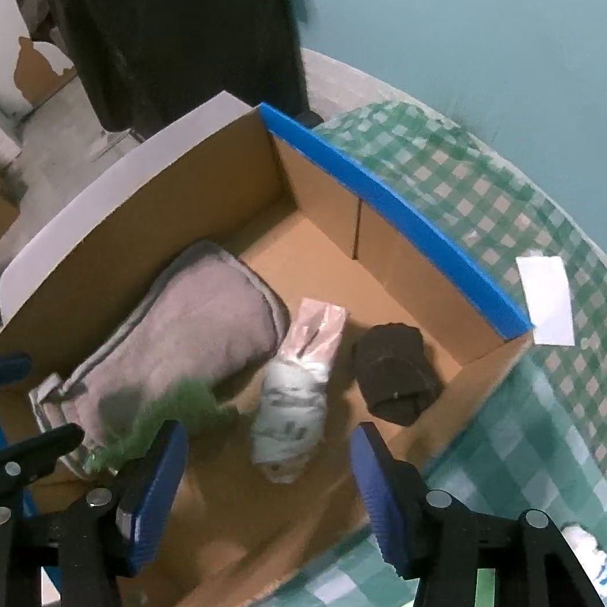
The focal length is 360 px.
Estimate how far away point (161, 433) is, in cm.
10.8
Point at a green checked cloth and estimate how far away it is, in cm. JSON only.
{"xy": [507, 475], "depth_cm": 22.1}
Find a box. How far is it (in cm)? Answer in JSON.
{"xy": [245, 178], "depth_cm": 26.4}
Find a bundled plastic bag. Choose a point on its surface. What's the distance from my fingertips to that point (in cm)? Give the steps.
Where the fingertips would meet: at (271, 437), depth: about 12.9 cm
Bundled plastic bag: at (287, 431), depth: about 21.2 cm
Ahead = object depth - fingertip depth = 21.2 - 12.9 = 8.3 cm
Right of the fingertips: about 1.1 cm
Down from the fingertips: about 1.9 cm
Total distance = sqrt(ahead^2 + right^2 + down^2) = sqrt(8.3^2 + 1.1^2 + 1.9^2) = 8.6 cm
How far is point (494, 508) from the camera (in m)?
0.216
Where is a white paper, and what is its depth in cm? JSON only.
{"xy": [546, 288], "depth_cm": 54.1}
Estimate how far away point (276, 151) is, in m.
0.248
